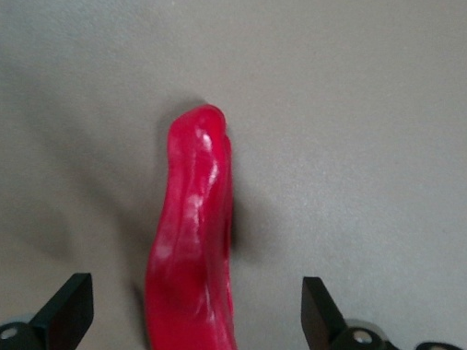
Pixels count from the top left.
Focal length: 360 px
For the tool tip to get to the chili @ column 192, row 250, move it 0.0 cm left, 3.1 cm up and 2.5 cm back.
